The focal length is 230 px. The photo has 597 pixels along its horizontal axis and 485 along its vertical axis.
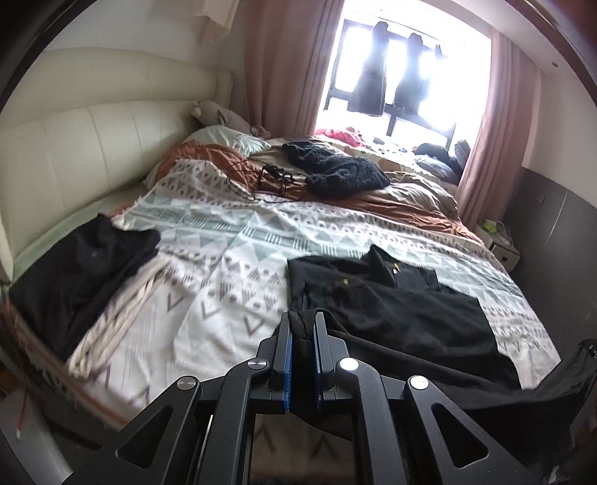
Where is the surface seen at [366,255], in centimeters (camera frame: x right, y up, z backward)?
(18.1, 0.9, -60.7)

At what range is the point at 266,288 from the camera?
0.458 metres

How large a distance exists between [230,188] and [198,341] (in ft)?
2.112

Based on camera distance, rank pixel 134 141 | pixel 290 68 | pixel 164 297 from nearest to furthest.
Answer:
1. pixel 164 297
2. pixel 134 141
3. pixel 290 68

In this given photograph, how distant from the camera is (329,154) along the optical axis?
1212mm

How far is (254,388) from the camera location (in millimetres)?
69

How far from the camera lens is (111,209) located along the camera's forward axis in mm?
623

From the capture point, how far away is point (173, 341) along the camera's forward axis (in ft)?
0.960

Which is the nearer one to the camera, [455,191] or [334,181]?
[334,181]

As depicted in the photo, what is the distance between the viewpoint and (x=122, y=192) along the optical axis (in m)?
0.714

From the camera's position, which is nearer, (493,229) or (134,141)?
(134,141)

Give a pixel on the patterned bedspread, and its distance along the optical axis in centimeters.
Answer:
(224,261), 48.9 centimeters

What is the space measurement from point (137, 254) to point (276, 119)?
1492 mm

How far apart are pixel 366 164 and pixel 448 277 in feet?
2.375

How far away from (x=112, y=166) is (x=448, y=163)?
234.3 centimetres

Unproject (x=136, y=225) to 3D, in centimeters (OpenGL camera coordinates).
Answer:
(-47.7, 9.7, -54.4)

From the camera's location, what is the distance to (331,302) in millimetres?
415

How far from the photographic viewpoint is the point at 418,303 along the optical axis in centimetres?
44.0
